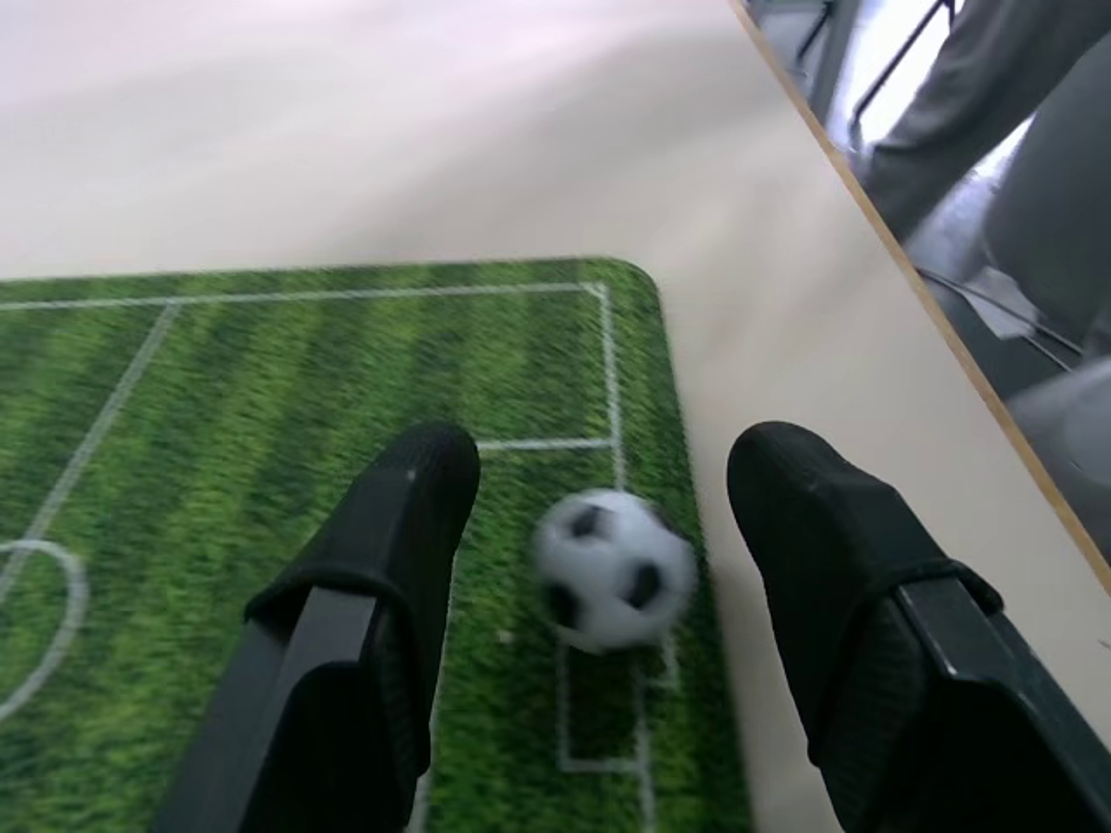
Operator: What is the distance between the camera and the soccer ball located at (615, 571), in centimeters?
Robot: About 9.7cm
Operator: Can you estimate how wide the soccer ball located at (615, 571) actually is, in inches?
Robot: About 0.9in
